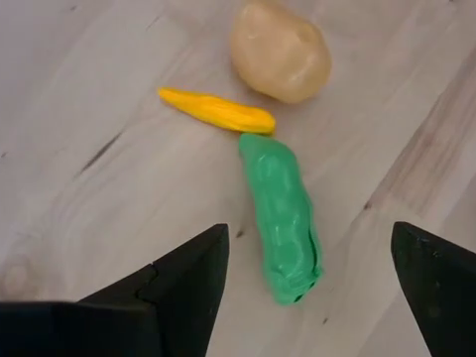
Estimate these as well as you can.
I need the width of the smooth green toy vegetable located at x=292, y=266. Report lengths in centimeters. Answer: Approx. 2.8 centimeters.
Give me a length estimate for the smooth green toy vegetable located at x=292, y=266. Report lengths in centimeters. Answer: Approx. 8.5 centimeters.
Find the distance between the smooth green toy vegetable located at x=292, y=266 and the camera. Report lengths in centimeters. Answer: Approx. 15.9 centimeters.
